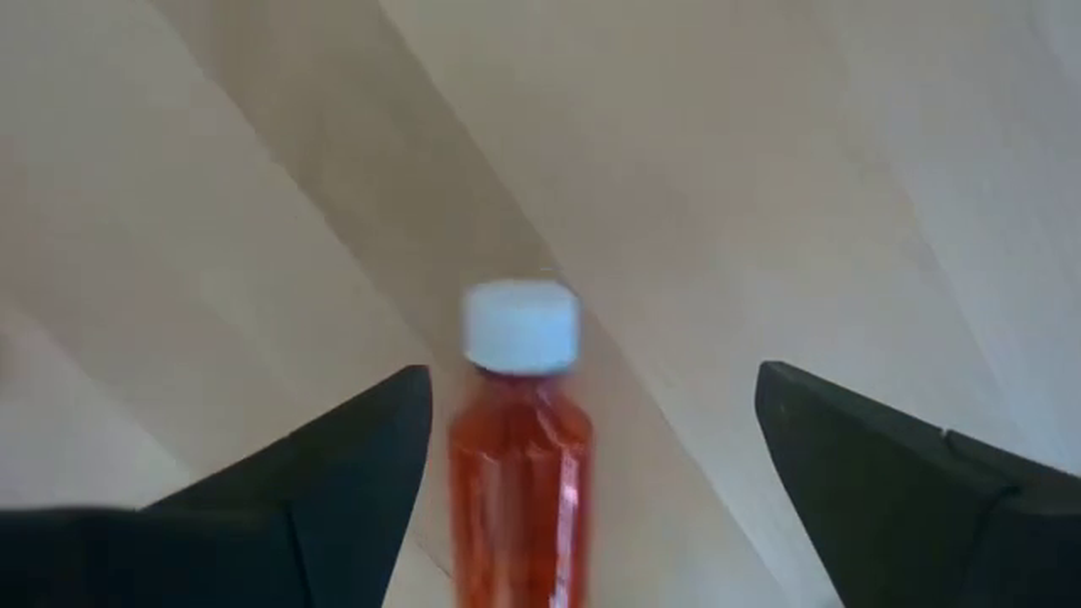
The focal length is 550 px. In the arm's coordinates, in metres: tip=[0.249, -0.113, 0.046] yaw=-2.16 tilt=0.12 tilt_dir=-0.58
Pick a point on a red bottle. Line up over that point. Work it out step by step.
Red bottle: at (519, 455)
Going straight down, the gripper lands at: (576, 328)
Error right in the picture ≈ -0.015 m
Error up in the picture ≈ -0.026 m
Picture right, in the arm's axes = (cos(yaw), sin(yaw)) = (cos(-2.16), sin(-2.16)) = (-0.556, -0.831)
Picture up, in the arm's axes = (-sin(yaw), cos(yaw)) = (0.831, -0.556)
Move = error right × picture right + error up × picture up = -0.015 × (-0.556, -0.831) + (-0.026) × (0.831, -0.556) = (-0.013, 0.027) m
Goal = tip + move = (0.249, -0.113) + (-0.013, 0.027) = (0.236, -0.086) m
Distance to move = √((-0.013)² + 0.027²) = 0.030 m
Lined up already (within 0.02 m)? 0.030 ≥ 0.02, so no
